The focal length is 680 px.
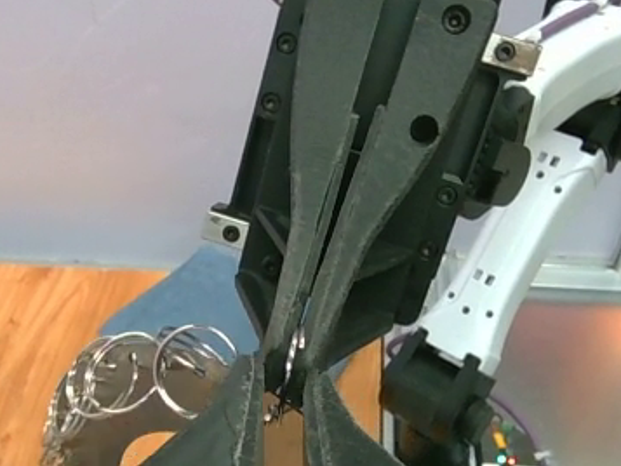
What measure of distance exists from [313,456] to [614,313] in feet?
2.569

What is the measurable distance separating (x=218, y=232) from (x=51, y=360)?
1.889 feet

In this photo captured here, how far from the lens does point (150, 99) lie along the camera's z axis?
77.9cm

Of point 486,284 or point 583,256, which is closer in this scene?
point 486,284

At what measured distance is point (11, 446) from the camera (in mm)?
638

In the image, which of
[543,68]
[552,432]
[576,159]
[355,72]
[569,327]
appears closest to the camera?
[355,72]

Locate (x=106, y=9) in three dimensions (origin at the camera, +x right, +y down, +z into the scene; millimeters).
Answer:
(-213, -232, 722)

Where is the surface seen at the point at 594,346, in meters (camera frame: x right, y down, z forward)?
(0.311, 0.126, 0.747)

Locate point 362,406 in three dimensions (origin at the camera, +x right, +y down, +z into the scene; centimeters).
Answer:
(5.3, 17.5, 67.8)

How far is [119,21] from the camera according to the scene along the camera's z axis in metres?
0.729

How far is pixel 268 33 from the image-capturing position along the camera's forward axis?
72.7cm

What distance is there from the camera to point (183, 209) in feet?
2.849

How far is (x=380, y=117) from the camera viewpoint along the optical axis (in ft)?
0.610

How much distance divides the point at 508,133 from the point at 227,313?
1.569 feet

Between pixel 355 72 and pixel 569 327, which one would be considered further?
pixel 569 327

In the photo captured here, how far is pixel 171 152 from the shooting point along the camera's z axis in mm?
819

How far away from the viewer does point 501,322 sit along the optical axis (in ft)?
1.743

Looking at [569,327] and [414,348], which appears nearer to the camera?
[414,348]

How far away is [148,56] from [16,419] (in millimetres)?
408

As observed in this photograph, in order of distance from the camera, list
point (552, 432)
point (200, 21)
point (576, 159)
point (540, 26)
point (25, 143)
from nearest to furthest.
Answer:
point (540, 26), point (576, 159), point (552, 432), point (200, 21), point (25, 143)

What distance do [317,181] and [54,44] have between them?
2.191ft

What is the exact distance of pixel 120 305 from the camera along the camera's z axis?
79.9 cm

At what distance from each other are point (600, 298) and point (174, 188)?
1.744 feet
